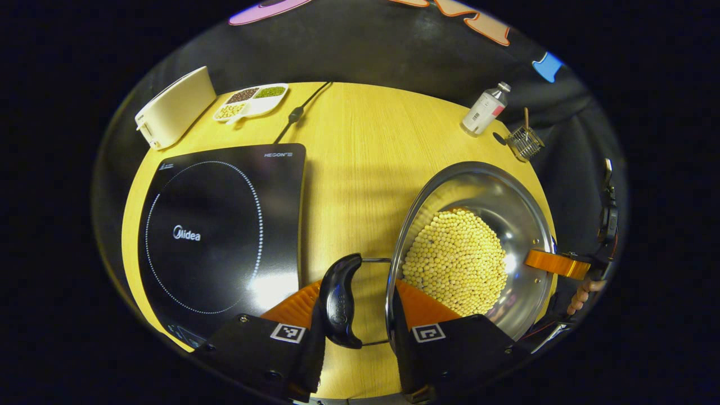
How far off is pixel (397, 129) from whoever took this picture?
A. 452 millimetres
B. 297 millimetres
B.
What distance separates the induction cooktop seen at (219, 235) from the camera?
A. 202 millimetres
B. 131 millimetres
B.
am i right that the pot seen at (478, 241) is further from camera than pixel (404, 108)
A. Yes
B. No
B.
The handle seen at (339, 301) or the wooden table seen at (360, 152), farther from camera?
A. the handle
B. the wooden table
B.
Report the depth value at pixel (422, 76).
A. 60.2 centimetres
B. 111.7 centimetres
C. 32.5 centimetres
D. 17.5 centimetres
C.
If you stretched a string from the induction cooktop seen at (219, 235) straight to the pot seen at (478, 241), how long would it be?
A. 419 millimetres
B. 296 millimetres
B.
